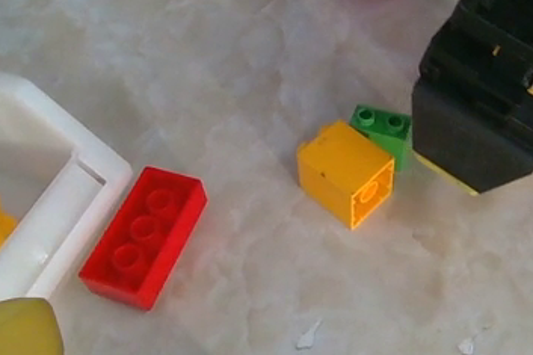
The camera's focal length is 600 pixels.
(1) If the red brick at (144, 236) should be pushed toward the yellow brick at (345, 174), do the fingers go on its left or right side in the camera image?
Solution: Left
(2) Suppose this photo were printed on window glass so it reads correctly from indoors. Seen from outdoors, is the red brick at (144, 236) to the right or left of the small green brick at (382, 129)?
Solution: Right
(3) To approach the small green brick at (382, 129), should a gripper at the image's centre head left or right in the picture?
Solution: Right
(4) If the items were listed from top to bottom as they appear in the image, would the red brick at (144, 236) come before the yellow brick at (345, 174)?
Solution: No
